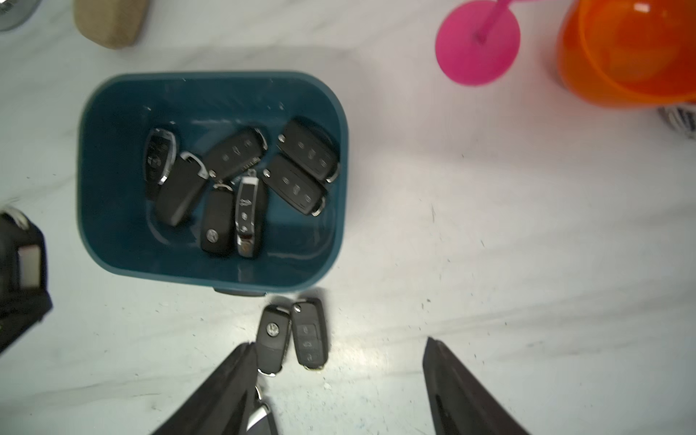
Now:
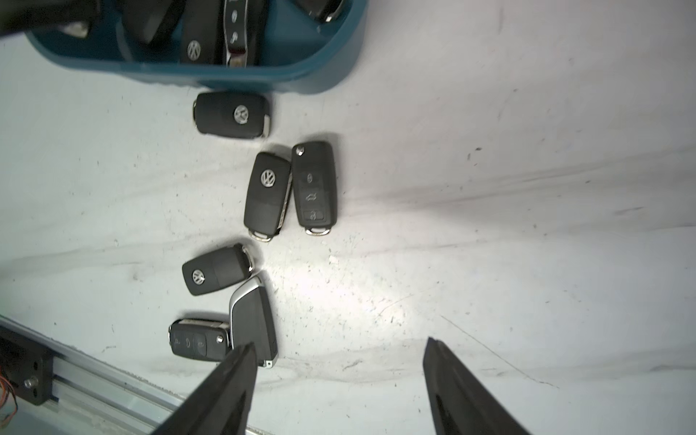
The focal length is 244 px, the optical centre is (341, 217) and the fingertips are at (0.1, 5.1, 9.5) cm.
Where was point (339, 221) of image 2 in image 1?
[330, 355]
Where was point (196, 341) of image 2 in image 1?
out of view
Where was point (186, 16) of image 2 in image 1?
[206, 210]
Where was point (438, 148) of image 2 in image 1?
[400, 299]
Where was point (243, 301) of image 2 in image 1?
[254, 427]
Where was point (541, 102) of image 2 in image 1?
[467, 268]
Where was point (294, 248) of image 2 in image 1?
[295, 377]
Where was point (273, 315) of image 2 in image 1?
[279, 434]
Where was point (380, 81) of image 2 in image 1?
[354, 251]
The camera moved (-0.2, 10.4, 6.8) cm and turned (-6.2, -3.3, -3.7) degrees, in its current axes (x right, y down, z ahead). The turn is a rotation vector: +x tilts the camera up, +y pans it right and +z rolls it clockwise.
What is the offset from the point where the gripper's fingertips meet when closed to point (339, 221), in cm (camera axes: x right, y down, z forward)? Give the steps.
Same point in image 1: (330, 355)
Lens distortion: small, but non-square pixels can throw off triangulation
Depth ≈ 20.4 cm
Right of the camera = (x - centre x) × depth / focal length = (339 - 341) × 20.4 / 244 = -0.2 cm
Down from the camera = (y - centre y) × depth / focal length = (221 - 217) × 20.4 / 244 = 0.3 cm
Offset = (right, down, depth) - fingertips = (-0.2, 0.3, 20.4) - (0.1, 5.1, 9.5) = (-0.3, -4.8, 10.9) cm
Between the fingers? no
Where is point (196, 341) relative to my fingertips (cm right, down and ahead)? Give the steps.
Same point in image 1: out of view, so can't triangulate
Depth ≈ 22.6 cm
Right of the camera ≈ -13.4 cm
Down from the camera ≈ 10.7 cm
Offset = (right, down, depth) - fingertips = (-13.4, 10.7, 22.6) - (0.1, 5.1, 9.5) = (-13.5, 5.6, 13.1) cm
Between the fingers? no
